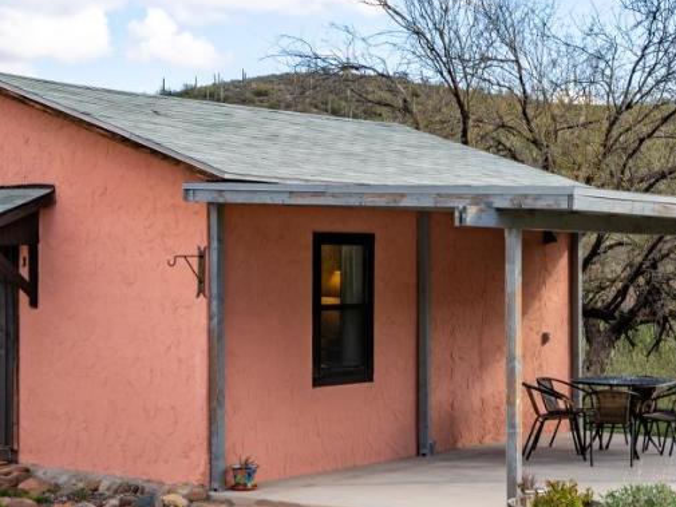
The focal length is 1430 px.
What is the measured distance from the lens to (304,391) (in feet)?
38.1

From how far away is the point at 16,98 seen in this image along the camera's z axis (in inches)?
466

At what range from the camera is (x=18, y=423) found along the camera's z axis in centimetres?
1198

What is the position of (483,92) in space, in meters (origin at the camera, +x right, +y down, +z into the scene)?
(1.95, -2.14, 19.08)

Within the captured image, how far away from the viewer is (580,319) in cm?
1496

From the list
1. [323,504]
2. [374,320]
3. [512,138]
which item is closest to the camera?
[323,504]

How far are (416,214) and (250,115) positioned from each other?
2.38 m

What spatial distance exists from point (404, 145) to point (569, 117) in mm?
4341

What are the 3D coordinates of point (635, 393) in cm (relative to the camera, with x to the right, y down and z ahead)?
(252, 119, 1196)

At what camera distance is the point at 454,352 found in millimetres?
13366

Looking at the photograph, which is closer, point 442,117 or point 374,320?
point 374,320

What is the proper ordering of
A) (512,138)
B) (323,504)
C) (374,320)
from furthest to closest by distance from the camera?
(512,138)
(374,320)
(323,504)

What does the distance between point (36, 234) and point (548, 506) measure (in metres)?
5.32

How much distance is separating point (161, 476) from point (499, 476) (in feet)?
9.01

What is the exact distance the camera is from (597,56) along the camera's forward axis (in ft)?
59.7

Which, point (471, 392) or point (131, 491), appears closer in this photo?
point (131, 491)

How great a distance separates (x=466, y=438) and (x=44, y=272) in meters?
4.32

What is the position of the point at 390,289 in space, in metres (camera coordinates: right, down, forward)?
(0.46, 0.32, 12.51)

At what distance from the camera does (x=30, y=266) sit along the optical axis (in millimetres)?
11902

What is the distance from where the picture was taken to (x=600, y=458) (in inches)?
496

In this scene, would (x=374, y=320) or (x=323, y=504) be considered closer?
(x=323, y=504)

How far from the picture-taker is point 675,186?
17729 mm

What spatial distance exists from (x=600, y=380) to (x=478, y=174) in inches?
89.5
